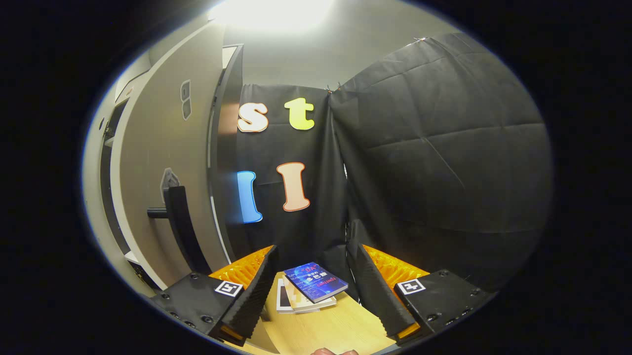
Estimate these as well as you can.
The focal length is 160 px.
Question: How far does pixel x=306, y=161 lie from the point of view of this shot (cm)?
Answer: 89

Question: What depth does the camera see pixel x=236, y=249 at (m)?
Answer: 0.29

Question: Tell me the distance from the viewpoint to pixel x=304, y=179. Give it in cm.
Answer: 87

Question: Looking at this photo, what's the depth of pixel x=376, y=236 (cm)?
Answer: 70

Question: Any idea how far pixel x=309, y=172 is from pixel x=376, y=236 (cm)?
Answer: 53

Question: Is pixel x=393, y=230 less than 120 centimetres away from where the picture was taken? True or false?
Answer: true

